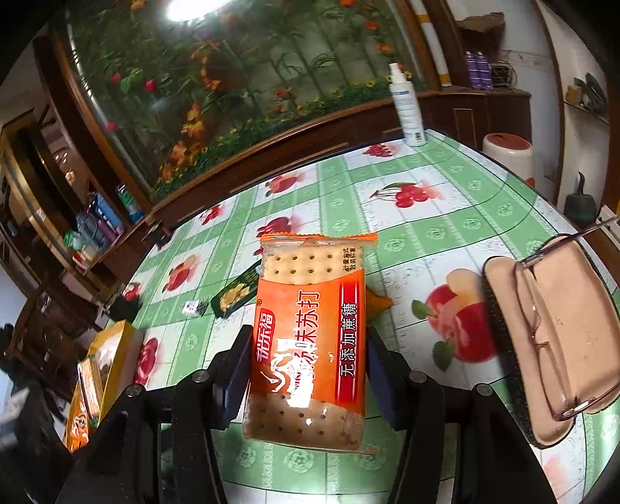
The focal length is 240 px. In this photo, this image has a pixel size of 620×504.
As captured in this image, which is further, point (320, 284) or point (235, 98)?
point (235, 98)

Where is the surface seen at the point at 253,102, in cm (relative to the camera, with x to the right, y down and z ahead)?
(-26.6, -83.3, 97.3)

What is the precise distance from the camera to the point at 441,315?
0.560ft

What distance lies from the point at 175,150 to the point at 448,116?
4.849 feet

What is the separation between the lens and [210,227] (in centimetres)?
50.0

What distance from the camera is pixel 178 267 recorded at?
431 millimetres

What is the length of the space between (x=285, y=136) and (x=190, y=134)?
51.6 centimetres

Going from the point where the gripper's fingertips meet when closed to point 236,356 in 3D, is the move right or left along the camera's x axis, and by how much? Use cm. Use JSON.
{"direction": "left", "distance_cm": 3.0}

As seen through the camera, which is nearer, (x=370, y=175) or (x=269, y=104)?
(x=370, y=175)

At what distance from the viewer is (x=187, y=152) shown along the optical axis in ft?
3.538

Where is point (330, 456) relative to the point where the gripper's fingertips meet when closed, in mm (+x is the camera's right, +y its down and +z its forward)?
(16, 98, 1)

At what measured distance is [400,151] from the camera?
40.0 centimetres

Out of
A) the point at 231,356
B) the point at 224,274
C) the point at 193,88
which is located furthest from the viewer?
the point at 193,88

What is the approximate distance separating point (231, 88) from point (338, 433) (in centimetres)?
131.3

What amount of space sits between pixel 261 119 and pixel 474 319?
1.247 metres

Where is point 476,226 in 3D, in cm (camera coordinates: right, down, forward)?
(19.0, -4.6, 21.3)

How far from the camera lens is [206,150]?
110.7cm

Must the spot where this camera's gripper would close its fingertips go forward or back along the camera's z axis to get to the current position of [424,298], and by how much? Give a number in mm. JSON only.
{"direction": "forward", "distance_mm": 60}

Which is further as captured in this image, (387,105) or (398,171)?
(387,105)

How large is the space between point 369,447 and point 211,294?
0.278 metres

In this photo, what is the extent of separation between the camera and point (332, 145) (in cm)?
106.3

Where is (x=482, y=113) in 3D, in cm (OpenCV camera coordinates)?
(88.8, -77.8, 75.8)

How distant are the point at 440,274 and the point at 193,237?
0.504 meters

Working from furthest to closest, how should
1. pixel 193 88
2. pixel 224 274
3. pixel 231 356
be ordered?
pixel 193 88 > pixel 224 274 > pixel 231 356

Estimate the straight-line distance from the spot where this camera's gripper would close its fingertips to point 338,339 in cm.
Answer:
3.0

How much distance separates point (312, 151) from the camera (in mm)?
1085

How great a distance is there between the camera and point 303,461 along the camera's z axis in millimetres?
133
